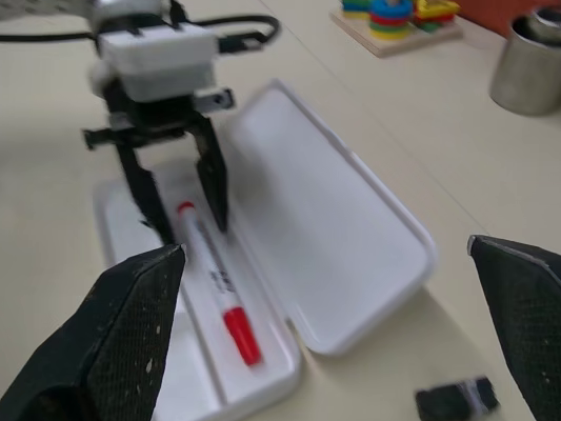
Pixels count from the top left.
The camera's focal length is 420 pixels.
> Guess how far point [299, 291] is from the lens.
a) 0.252m b) 0.372m
a) 0.252m
> distance camera point [200, 146]
a) 0.276m b) 0.472m
a) 0.276m
> Determine the distance from point [237, 268] to point [497, 81].
a) 0.332m b) 0.202m
a) 0.332m
> Which has more distance from the camera: point [128, 337] or point [317, 187]?
a) point [317, 187] b) point [128, 337]
a) point [317, 187]
